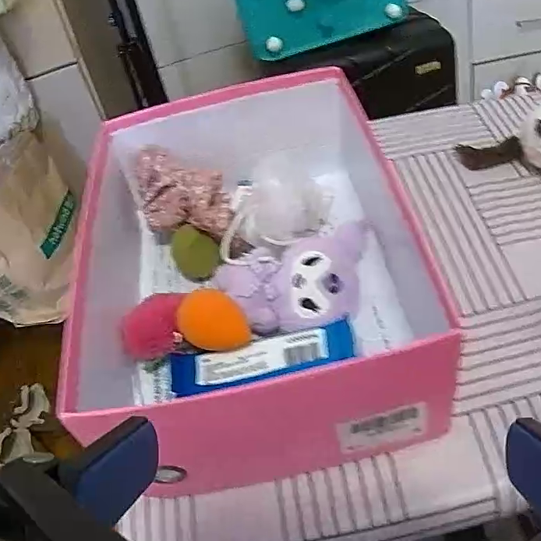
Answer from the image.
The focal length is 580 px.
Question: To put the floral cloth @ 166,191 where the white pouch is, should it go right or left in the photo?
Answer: right

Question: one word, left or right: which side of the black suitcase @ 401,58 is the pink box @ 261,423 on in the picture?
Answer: left

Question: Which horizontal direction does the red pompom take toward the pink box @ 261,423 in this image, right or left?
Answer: right

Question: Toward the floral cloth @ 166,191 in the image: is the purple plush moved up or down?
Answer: up

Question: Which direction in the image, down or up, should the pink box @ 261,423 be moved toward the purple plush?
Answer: up

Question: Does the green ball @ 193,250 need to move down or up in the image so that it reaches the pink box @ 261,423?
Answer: down

